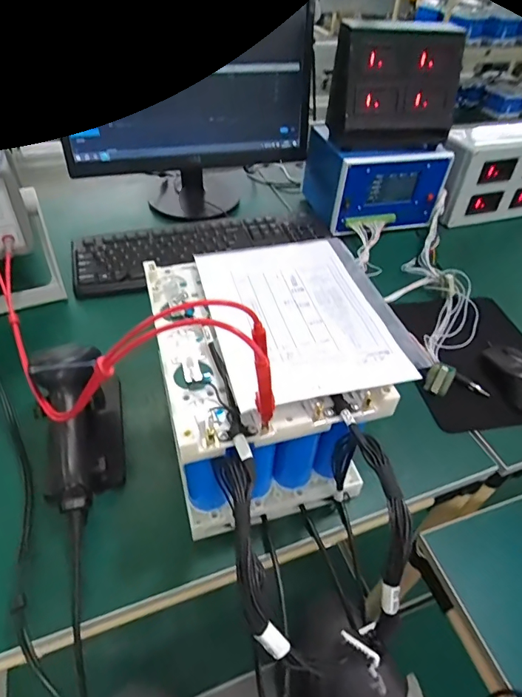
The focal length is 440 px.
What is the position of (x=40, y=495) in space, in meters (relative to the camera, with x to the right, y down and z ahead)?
(-0.221, 0.147, 0.442)

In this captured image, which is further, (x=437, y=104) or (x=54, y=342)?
(x=437, y=104)

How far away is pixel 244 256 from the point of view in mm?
461

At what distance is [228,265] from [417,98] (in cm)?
45.3

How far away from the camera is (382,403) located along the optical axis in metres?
0.349

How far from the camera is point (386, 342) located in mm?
383

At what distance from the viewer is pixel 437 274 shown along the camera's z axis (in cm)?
68.0

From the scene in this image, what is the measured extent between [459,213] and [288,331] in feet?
1.840

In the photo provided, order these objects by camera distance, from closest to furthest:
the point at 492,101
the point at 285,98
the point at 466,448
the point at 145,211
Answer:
1. the point at 466,448
2. the point at 285,98
3. the point at 145,211
4. the point at 492,101

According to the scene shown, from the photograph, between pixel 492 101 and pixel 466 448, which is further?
pixel 492 101

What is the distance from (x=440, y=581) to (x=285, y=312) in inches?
13.83

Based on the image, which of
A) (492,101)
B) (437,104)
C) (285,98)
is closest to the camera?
(437,104)

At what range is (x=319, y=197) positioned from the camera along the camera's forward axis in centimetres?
81.1

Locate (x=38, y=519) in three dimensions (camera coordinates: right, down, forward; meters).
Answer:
(-0.214, 0.165, 0.426)

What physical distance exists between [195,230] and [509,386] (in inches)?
20.81

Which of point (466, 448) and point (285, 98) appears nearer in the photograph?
point (466, 448)

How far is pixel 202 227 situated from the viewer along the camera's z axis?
758mm

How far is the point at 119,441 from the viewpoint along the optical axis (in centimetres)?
48.9

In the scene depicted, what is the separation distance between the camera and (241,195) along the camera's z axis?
2.959ft

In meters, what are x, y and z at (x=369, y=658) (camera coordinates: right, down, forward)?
(0.073, 0.208, 0.297)

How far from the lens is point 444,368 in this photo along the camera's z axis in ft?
1.772

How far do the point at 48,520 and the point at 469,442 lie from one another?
0.458 m

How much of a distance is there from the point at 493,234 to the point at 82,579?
91.8 centimetres
